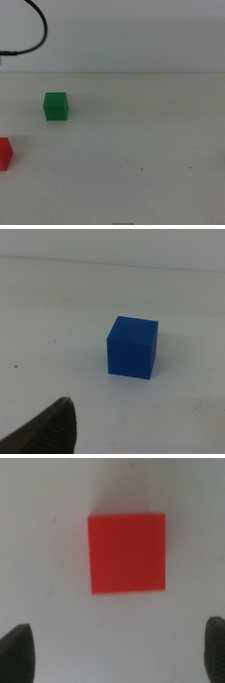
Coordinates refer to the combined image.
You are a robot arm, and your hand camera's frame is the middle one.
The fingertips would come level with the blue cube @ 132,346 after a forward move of 7 in.
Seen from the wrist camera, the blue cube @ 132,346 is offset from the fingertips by 1 in left.
